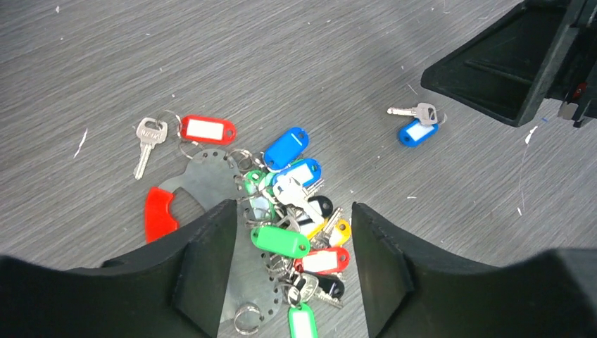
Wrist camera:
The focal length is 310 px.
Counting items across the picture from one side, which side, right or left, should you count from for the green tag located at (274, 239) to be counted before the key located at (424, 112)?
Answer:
left
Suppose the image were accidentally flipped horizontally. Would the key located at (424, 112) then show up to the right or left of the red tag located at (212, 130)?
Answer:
left
